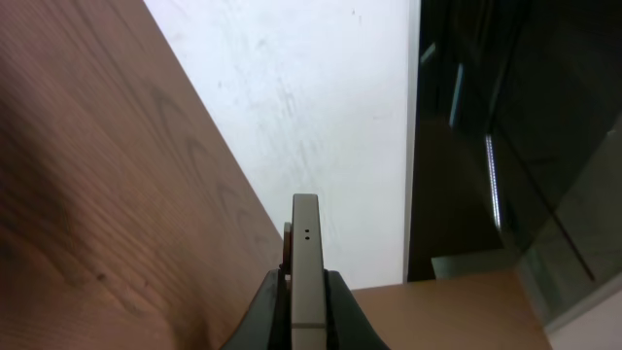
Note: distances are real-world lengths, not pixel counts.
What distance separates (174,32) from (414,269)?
3.646 feet

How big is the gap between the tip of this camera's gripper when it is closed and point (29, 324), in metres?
0.250

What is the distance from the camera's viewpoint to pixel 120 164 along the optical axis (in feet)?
1.096

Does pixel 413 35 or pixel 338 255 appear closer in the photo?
pixel 413 35

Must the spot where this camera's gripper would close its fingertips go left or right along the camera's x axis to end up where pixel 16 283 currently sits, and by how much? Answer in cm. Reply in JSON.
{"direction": "left", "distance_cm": 20.7}

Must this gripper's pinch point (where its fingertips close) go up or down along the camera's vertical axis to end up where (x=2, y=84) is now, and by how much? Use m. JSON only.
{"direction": "up", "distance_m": 0.101}

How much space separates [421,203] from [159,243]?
83.2 cm

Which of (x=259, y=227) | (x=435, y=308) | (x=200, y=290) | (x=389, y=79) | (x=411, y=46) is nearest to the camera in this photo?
(x=200, y=290)

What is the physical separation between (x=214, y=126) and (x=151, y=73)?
0.178m

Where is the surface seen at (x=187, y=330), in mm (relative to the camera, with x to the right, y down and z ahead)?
(-164, 199, 404)

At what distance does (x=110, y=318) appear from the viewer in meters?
0.291

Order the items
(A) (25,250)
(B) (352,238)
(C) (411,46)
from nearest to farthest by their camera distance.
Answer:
1. (A) (25,250)
2. (C) (411,46)
3. (B) (352,238)

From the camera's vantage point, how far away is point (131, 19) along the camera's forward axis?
388mm

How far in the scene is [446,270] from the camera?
1.206 meters

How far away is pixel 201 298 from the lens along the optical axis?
449mm

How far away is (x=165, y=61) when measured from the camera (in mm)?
451

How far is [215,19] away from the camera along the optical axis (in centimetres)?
44.5

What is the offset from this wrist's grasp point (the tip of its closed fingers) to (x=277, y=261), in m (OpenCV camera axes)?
(-0.097, 0.196, 0.755)

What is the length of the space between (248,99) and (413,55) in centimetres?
28.4

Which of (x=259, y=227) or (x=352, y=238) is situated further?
(x=352, y=238)

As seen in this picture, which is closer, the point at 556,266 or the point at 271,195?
the point at 271,195

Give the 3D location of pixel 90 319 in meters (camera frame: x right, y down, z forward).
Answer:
(-0.193, 0.125, 0.270)

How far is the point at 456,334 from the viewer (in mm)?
1053

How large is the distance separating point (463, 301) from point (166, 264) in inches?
42.30

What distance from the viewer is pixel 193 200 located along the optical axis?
0.472 m

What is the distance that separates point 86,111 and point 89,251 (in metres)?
0.132

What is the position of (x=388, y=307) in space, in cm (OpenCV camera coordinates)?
(27.8, 49.4, 117.6)
